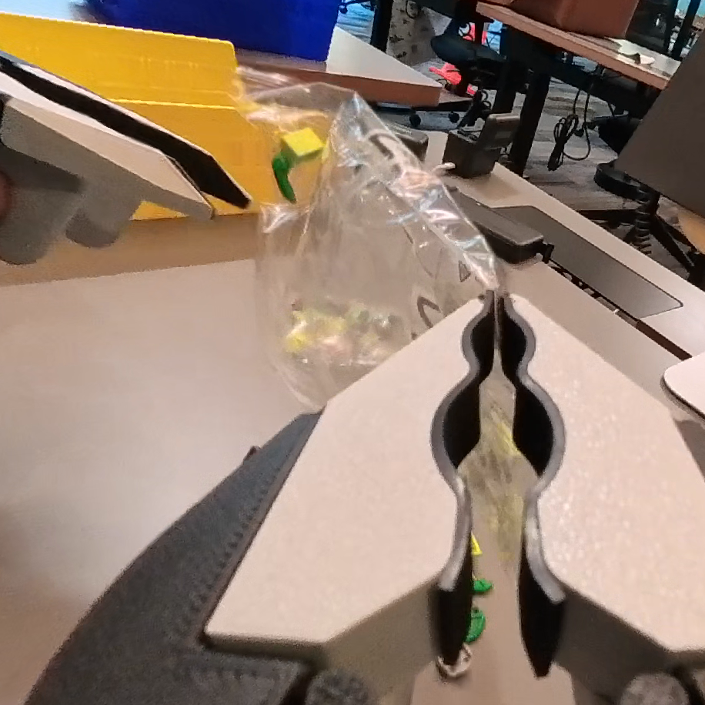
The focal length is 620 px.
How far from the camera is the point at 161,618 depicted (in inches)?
2.88

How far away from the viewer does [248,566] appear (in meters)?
0.077

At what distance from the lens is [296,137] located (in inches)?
8.53

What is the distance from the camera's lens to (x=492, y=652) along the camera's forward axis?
0.280 m

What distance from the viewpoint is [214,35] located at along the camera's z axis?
860mm

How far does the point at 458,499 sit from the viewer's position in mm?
81

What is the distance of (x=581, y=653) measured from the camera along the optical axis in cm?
6.7

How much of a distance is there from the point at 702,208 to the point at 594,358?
40.8 centimetres

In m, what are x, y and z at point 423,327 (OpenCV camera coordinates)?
(0.021, -0.007, 0.162)

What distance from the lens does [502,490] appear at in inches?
7.24

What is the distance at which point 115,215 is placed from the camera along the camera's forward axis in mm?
294

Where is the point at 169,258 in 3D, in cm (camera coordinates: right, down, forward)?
(-12.9, -7.3, 53.3)

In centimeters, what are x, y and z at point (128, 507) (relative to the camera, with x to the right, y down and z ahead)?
(-9.9, 7.5, 33.3)
